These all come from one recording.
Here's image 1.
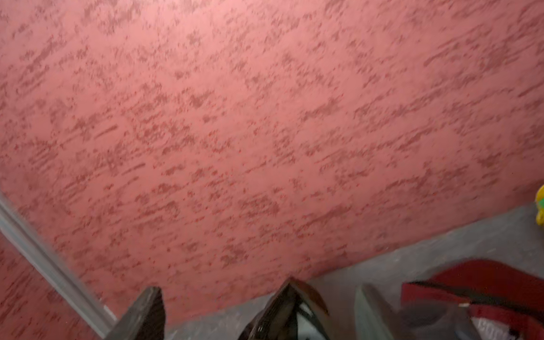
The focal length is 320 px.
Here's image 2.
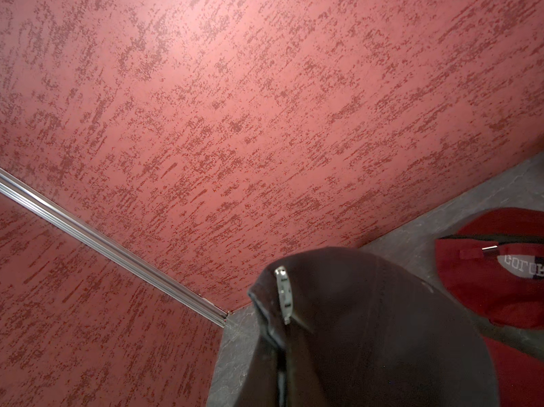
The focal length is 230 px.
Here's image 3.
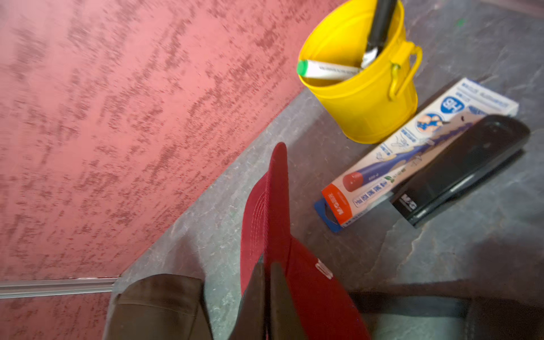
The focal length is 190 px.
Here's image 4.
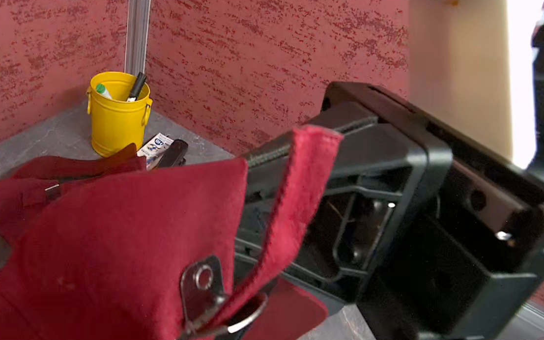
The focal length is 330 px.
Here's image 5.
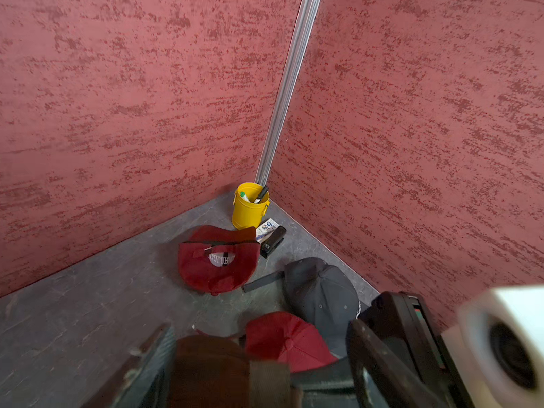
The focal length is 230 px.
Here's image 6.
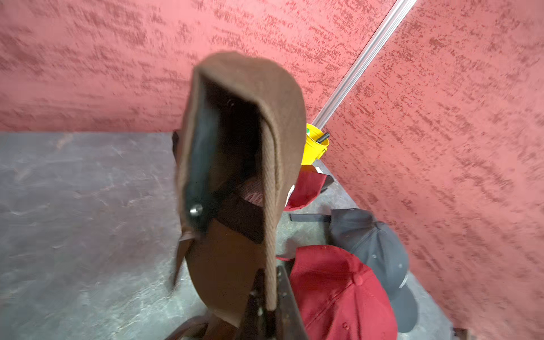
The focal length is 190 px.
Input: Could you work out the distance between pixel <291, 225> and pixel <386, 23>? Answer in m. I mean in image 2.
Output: 0.433
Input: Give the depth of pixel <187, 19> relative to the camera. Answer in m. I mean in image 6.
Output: 0.323
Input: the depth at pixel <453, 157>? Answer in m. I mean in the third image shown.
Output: 0.156
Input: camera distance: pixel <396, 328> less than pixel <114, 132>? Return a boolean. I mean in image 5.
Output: true
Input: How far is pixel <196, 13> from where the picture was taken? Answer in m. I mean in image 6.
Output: 0.324
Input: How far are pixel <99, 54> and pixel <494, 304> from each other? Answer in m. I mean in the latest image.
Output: 0.985
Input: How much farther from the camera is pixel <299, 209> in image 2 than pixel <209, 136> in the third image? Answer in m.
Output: 0.199
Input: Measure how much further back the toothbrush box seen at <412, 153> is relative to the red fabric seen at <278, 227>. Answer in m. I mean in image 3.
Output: 0.094
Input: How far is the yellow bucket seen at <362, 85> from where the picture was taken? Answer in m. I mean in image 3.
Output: 0.164
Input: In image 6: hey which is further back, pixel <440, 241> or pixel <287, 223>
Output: pixel <440, 241>
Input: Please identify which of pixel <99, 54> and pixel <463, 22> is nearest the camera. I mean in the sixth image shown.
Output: pixel <99, 54>
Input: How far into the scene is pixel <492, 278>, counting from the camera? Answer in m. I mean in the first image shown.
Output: 0.521
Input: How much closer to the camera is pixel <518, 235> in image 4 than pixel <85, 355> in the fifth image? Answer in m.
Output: 0.290
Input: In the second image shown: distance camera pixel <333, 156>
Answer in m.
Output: 0.483
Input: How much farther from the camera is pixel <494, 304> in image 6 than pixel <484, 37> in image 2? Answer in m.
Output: 0.138
